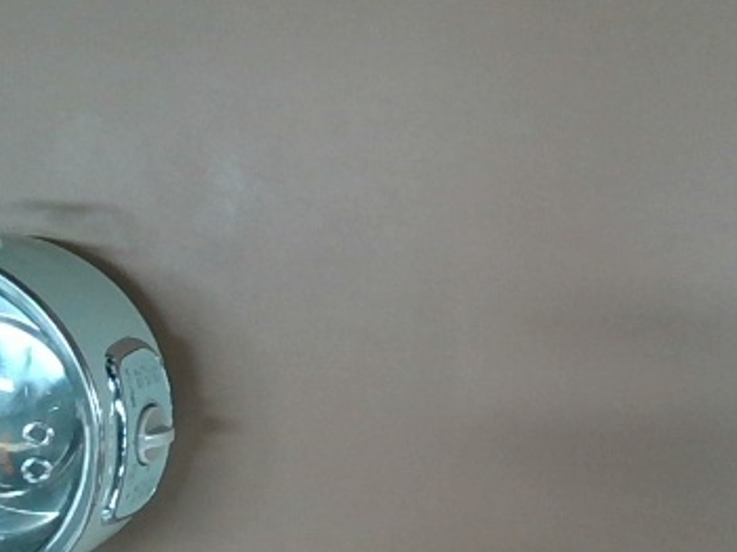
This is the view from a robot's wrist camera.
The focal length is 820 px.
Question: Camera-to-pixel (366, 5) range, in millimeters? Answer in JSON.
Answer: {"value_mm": 618}

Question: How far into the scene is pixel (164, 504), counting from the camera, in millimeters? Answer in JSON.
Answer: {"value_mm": 641}

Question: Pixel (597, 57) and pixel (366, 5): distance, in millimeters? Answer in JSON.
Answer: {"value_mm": 174}

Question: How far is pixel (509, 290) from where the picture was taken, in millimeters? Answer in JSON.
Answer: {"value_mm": 611}

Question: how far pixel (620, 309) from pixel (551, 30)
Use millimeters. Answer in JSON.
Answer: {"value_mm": 213}

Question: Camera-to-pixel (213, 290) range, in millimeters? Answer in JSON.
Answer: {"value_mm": 634}

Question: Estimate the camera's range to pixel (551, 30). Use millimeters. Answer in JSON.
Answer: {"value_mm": 604}

